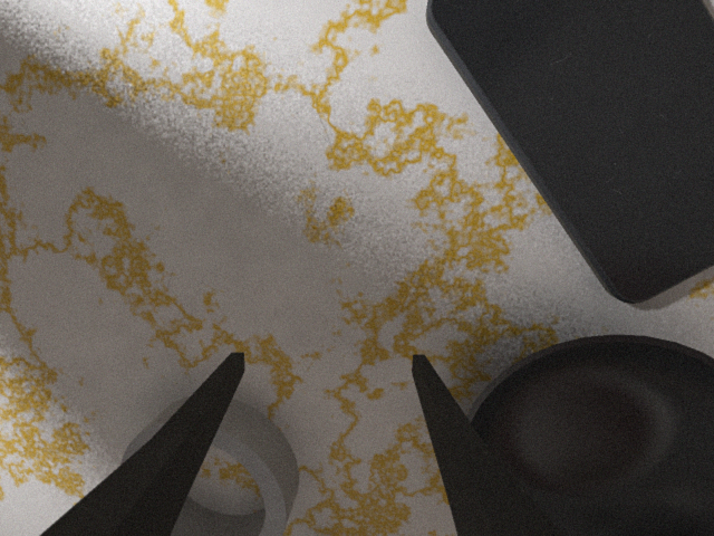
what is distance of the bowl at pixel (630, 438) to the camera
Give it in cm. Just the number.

17.0

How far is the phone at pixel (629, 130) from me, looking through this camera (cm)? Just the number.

13.6

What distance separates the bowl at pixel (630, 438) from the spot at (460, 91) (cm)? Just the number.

17.9

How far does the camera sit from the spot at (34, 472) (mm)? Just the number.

238

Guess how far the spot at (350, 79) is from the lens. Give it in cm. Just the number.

15.2

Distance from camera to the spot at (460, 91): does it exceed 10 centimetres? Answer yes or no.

yes

